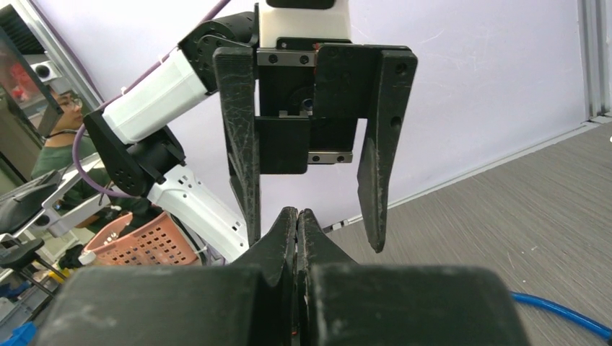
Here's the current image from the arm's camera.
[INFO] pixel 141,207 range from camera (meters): 0.903
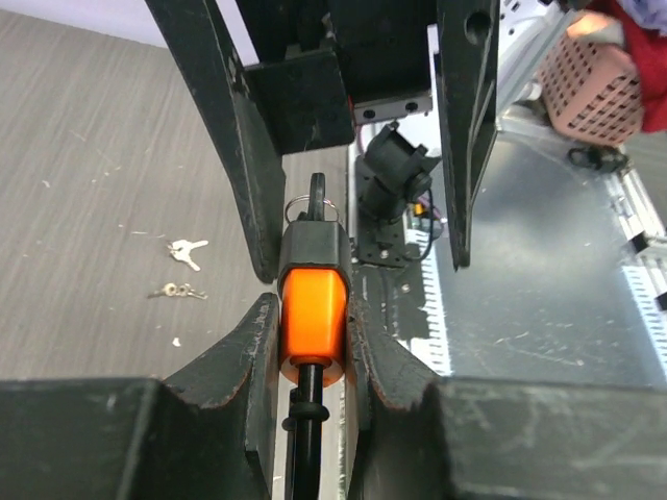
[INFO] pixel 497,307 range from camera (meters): 0.636
